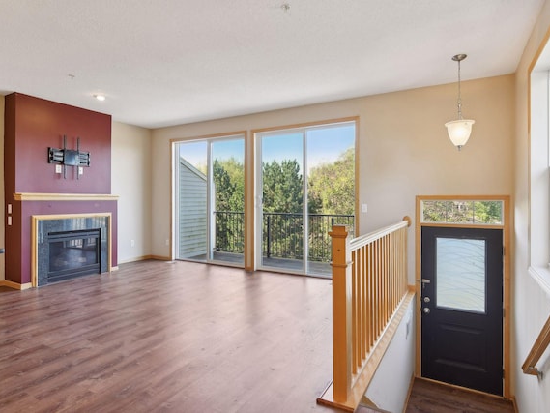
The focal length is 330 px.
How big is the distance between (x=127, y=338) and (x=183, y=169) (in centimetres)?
436

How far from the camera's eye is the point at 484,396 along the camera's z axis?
3.86 meters

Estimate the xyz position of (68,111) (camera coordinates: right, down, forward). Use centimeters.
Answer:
(-325, -149, 526)

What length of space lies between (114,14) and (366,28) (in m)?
2.10

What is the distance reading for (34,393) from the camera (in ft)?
6.97

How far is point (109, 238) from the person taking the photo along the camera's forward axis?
572cm

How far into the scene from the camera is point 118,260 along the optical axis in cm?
643

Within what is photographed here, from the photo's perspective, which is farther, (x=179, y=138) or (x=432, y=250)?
(x=179, y=138)

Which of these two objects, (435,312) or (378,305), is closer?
(378,305)

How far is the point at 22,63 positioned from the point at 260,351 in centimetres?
390

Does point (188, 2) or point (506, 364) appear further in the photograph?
point (506, 364)

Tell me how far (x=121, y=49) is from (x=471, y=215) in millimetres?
4362

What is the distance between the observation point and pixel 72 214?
205 inches

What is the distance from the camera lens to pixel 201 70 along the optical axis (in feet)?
12.6

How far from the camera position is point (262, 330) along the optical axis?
3.15 meters

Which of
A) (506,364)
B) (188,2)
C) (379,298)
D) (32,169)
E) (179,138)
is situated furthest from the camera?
(179,138)

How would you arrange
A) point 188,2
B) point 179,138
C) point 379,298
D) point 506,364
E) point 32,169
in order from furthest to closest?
point 179,138, point 32,169, point 506,364, point 379,298, point 188,2

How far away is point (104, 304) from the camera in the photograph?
12.9ft

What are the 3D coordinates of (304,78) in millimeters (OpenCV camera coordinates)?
(370, -1573, 4120)

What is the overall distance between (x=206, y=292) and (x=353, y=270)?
269cm

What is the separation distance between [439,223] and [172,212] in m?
4.87

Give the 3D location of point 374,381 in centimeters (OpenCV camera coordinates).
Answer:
(74, 130, 248)

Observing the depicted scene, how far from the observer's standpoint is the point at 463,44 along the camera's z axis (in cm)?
322
